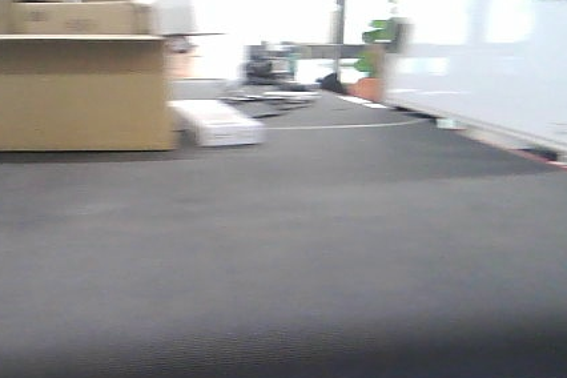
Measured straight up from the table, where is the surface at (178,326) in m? 0.000
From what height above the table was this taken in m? 0.265
